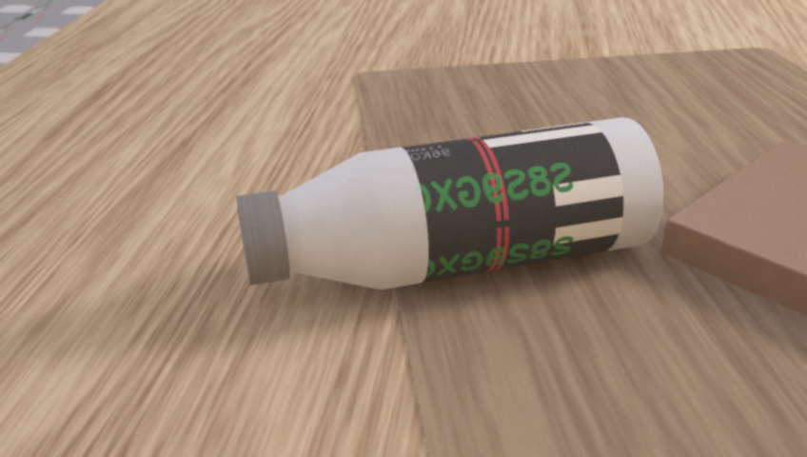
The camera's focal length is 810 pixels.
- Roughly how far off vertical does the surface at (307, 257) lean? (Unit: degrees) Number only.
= 4
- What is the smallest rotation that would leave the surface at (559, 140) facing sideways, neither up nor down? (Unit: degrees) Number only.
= 80
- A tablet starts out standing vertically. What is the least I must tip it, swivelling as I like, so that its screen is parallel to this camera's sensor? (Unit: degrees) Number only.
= 31
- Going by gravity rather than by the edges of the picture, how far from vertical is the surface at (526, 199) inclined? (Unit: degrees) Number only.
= 31
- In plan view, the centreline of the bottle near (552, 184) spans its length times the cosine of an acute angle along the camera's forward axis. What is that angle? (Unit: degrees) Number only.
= 76
